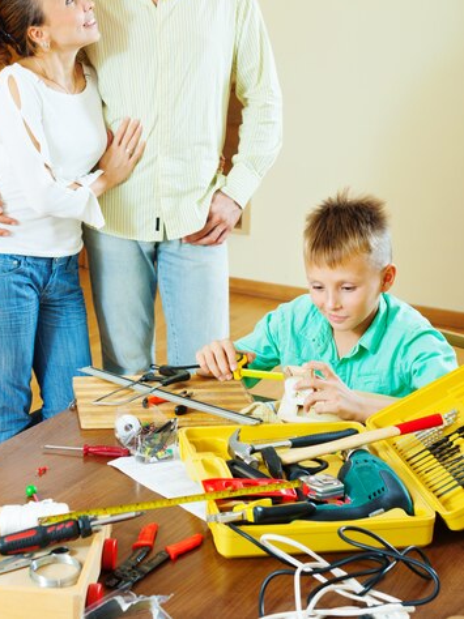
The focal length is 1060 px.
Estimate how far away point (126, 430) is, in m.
1.612
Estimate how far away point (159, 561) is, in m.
1.271
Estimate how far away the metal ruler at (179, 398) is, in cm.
173.5
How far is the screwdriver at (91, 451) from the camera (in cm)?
157.6
